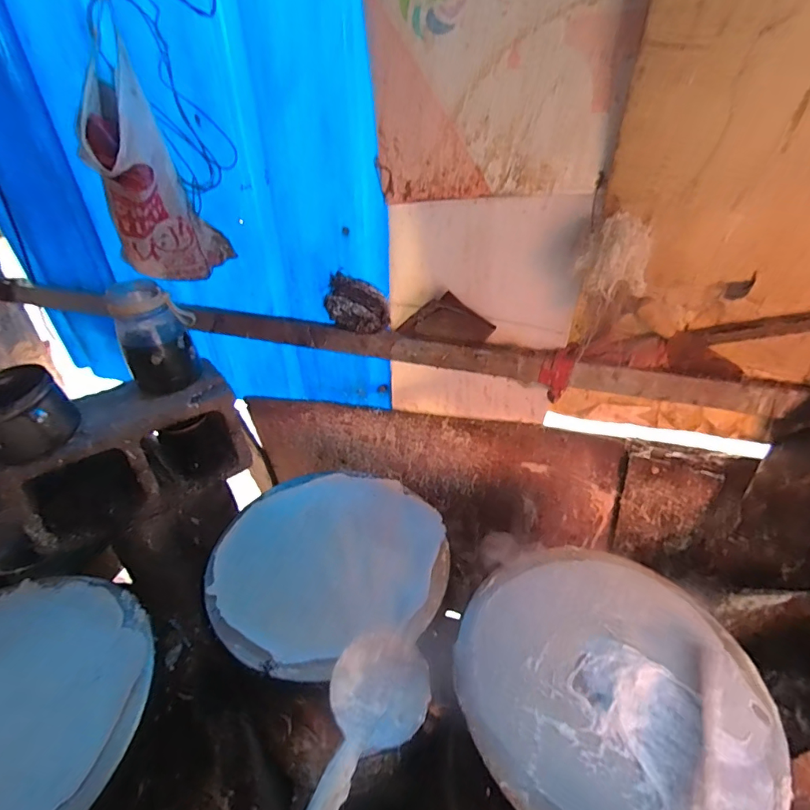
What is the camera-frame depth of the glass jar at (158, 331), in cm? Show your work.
Opposite edges: (130, 281), (171, 394)
Actual span parallel to the image plane ≈ 21.4 cm
Span in the image = √((171 - 130)² + (394 - 281)²) = 120 px
Focal length ≈ 450 px
Distance = focal length × actual span / span in the image = 450 × 21.4 / 120 = 80.2 cm
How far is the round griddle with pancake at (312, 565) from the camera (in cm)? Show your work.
Opposite edges: (205, 576), (448, 576)
Actual span parallel to the image plane ≈ 39.3 cm
Span in the image = 448 - 205 = 243 px
Distance = focal length × actual span / span in the image = 450 × 39.3 / 243 = 72.8 cm
